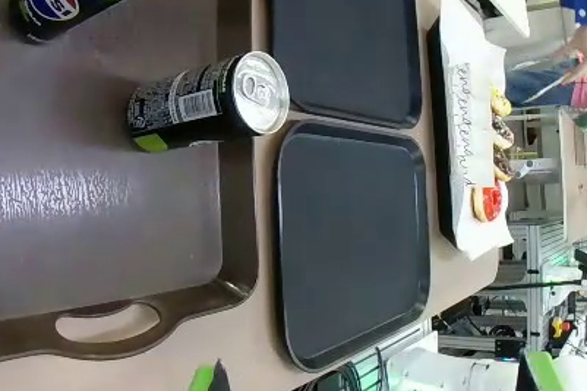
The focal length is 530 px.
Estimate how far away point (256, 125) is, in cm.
31.2
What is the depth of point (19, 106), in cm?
28.9
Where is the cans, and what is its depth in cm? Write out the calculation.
Position in the image: (207, 103)
Edge pixels: (202, 66), (212, 140)
Size in the image = √((212 - 202)² + (140 - 66)²) = 75 px
True size ≈ 4.7 cm
Distance from the camera = focal length × true size / size in the image = 530 × 4.7 / 75 = 33.2 cm
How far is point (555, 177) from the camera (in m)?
2.661
